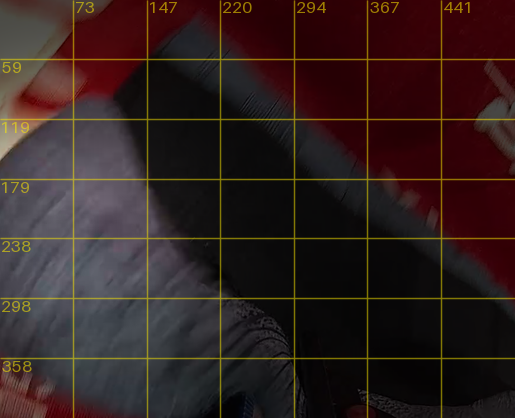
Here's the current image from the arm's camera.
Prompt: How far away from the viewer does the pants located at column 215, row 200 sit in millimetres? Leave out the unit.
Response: 253

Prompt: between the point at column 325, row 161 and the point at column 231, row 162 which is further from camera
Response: point at column 325, row 161

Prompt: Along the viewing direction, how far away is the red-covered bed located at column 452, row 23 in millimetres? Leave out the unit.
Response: 275

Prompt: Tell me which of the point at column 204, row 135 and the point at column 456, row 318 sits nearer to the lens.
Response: point at column 204, row 135

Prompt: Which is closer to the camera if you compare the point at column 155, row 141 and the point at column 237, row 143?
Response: point at column 155, row 141

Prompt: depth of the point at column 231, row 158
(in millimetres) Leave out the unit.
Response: 270

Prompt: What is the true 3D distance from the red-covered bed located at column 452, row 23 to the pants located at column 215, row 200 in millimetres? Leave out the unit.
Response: 270

